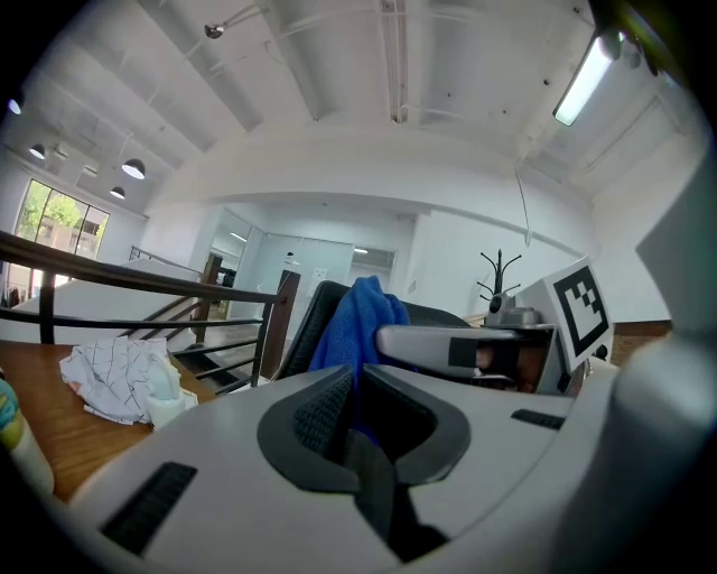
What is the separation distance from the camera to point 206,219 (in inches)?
91.72

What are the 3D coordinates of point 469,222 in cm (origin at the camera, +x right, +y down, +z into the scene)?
(107.2, -59.0, 138.5)

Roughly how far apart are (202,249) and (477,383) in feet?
12.512

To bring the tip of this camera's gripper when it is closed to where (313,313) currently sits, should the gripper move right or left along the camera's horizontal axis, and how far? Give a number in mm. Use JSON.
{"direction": "left", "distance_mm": 46}

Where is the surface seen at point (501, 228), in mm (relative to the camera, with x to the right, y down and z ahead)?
(1408, -551, 1315)

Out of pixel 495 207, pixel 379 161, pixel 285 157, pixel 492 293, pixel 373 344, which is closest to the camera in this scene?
pixel 373 344

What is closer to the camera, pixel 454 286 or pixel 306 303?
pixel 454 286

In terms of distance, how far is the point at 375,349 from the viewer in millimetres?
133

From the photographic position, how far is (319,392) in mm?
69

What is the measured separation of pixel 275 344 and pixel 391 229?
290.5cm

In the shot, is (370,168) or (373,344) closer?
(373,344)

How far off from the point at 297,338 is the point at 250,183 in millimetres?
2682

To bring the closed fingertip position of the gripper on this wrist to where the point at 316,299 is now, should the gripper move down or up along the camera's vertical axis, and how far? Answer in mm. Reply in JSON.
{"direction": "up", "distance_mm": 39}

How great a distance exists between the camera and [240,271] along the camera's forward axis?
349.6 cm

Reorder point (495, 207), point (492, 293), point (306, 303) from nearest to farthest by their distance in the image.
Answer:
point (492, 293), point (495, 207), point (306, 303)

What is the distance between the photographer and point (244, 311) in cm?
335.7

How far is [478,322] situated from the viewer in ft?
3.597

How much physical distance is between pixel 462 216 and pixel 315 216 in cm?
288.9

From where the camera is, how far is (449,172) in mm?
1438

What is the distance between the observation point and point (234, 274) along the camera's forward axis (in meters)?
3.552

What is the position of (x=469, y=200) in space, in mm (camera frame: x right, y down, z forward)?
(1094, -819, 1366)

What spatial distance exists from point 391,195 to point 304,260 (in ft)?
8.914

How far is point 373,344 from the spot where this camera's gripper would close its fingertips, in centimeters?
2.4

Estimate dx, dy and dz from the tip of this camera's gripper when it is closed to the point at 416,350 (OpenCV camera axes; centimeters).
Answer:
(3.5, -0.5, 0.6)

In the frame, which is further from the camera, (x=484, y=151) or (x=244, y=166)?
(x=244, y=166)

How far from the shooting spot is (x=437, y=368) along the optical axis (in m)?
0.107

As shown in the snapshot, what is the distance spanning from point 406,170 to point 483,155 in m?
1.017
